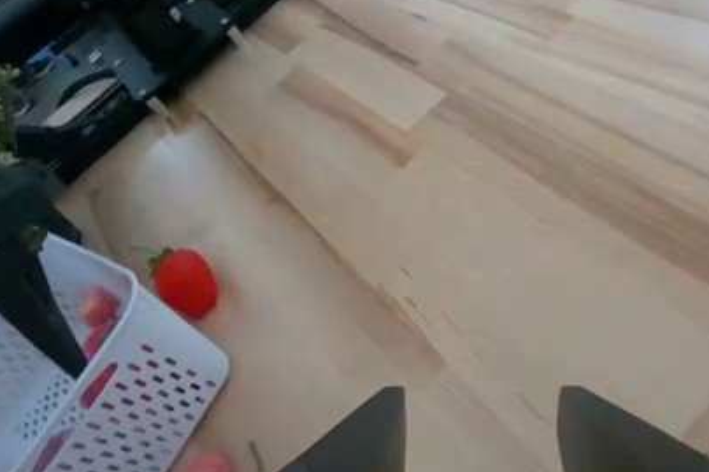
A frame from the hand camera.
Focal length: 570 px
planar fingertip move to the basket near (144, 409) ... 171 millimetres left, 107 millimetres down.
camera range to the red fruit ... 381 millimetres.
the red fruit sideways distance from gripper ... 179 millimetres left.
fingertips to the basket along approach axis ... 175 millimetres.
